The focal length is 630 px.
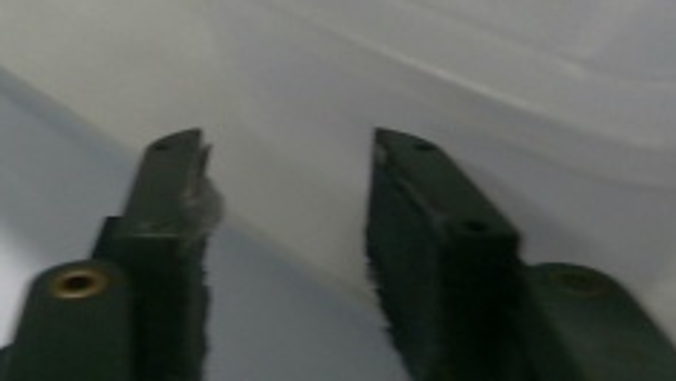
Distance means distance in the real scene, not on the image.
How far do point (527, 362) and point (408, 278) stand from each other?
20mm

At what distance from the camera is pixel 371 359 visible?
16.1cm

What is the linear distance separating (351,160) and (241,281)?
0.04 m

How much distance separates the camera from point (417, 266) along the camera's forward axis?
0.09 meters

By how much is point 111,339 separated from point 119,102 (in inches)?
5.43

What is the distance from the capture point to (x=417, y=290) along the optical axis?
0.288 feet

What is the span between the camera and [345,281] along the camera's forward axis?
15.3 centimetres

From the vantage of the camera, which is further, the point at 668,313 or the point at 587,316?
the point at 668,313

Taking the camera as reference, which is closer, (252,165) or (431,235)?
(431,235)

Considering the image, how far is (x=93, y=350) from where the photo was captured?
0.06m

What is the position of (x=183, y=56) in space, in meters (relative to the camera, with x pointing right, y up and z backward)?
(-0.050, 0.043, -0.196)

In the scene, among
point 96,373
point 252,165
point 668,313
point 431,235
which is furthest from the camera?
point 252,165

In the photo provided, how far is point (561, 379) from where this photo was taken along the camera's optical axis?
0.217 ft

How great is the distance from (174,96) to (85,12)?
5.8 centimetres

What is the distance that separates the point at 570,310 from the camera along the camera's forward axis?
2.85 inches

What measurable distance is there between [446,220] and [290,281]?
0.10 m

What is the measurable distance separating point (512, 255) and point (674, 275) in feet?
0.29

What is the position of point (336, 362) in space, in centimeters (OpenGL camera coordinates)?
(-0.1, -4.2, -16.1)

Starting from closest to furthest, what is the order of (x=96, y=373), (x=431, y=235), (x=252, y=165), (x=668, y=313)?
(x=96, y=373), (x=431, y=235), (x=668, y=313), (x=252, y=165)

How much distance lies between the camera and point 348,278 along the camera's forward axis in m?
0.15

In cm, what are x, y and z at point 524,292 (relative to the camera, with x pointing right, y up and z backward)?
(2.1, -1.2, -7.7)

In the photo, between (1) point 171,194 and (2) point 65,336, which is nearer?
(2) point 65,336

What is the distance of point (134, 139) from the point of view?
177 mm
